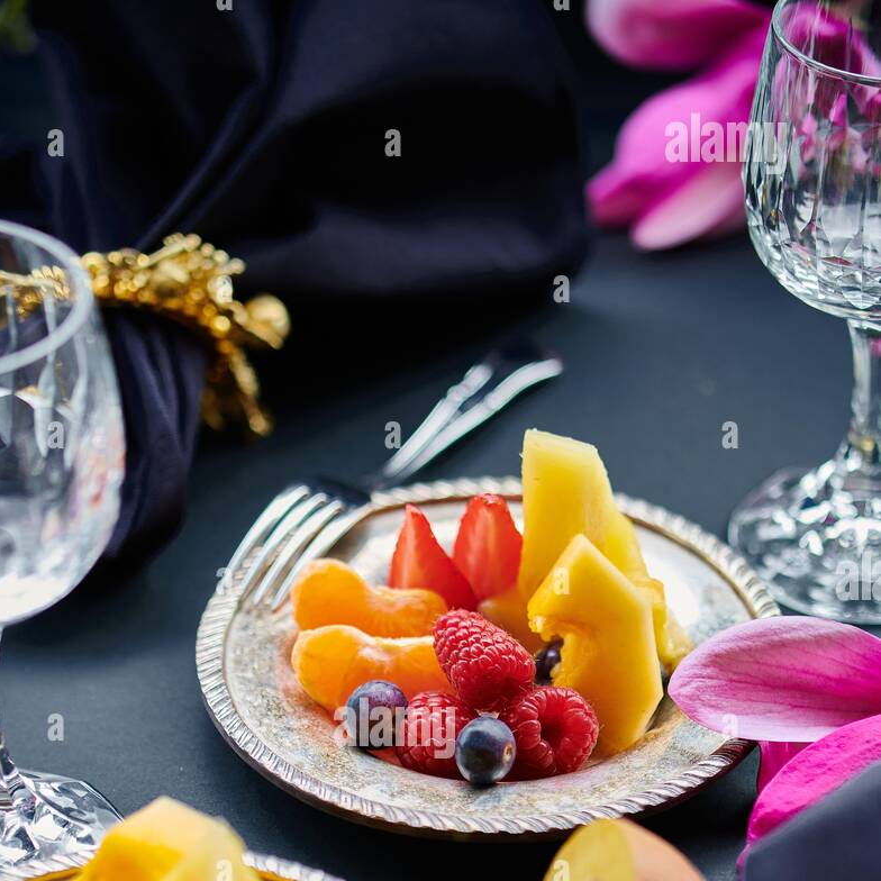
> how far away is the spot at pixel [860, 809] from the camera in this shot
67.0 cm
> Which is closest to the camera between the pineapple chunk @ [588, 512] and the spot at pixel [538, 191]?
The pineapple chunk @ [588, 512]
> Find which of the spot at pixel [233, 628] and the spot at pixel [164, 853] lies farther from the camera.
The spot at pixel [233, 628]
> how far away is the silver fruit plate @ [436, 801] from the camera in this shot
72.4 cm
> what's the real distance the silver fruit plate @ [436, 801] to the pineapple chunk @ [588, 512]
10.0 cm
